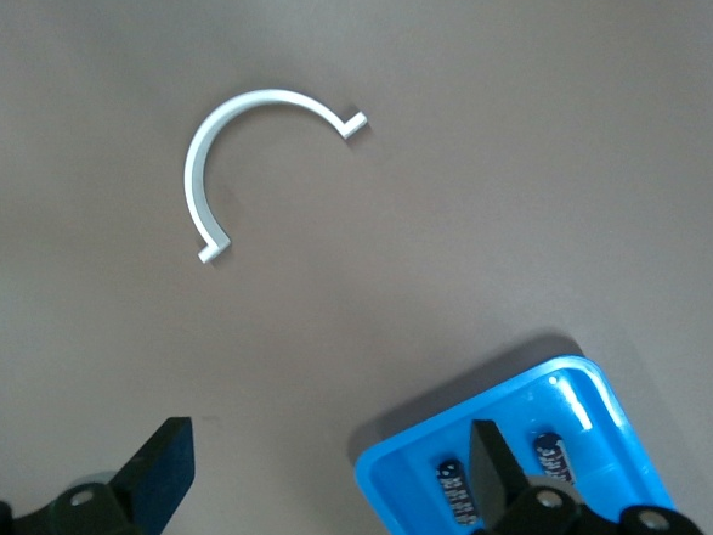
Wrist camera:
the white C-shaped clip seen at <215, 124> depth estimate: 417 millimeters
pixel <83, 129> depth estimate: 446 millimeters
pixel <124, 173> depth estimate: 453 millimeters
pixel <114, 186> depth estimate: 457 millimeters
pixel <599, 134> depth estimate: 412 millimeters
